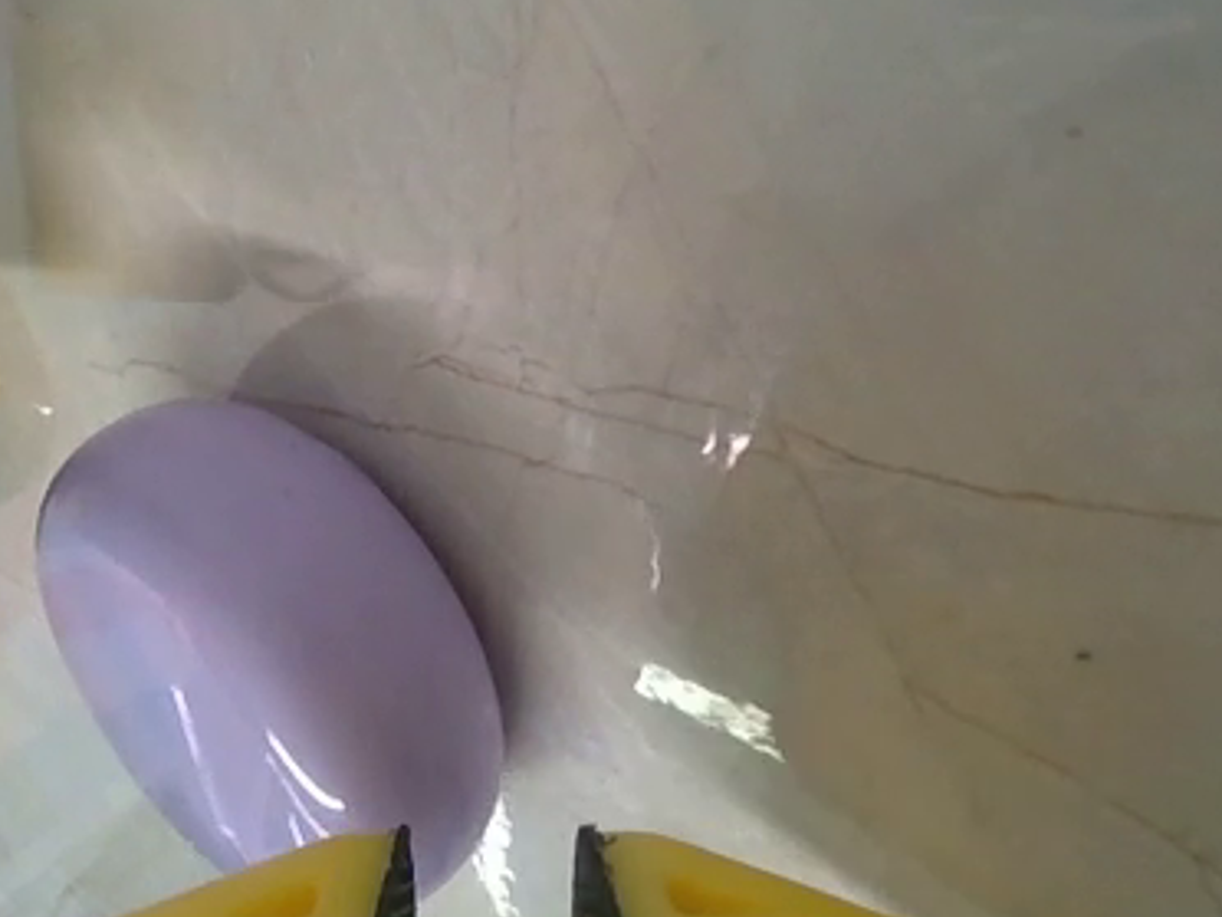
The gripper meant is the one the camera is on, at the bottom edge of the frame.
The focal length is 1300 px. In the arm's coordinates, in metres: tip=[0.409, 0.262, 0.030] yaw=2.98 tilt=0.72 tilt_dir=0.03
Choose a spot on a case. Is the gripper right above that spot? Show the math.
Case: pixel (274, 642)
Spot straight below the gripper: (627, 761)
Error right in the picture: about -0.020 m
Error up in the picture: about 0.013 m
Picture right, in the arm's axes = (cos(yaw), sin(yaw)) = (cos(2.98), sin(2.98)) = (-0.987, 0.161)
Picture up, in the arm's axes = (-sin(yaw), cos(yaw)) = (-0.161, -0.987)
Move = error right * picture right + error up * picture up = -0.020 * (-0.987, 0.161) + 0.013 * (-0.161, -0.987) = (0.018, -0.016) m
Target = tip + move = (0.409, 0.262) + (0.018, -0.016) = (0.427, 0.246) m
Distance to move = sqrt(0.018^2 + (-0.016)^2) = 0.024 m
Lined up (within 0.02 m)? 0.024 >= 0.02, so no
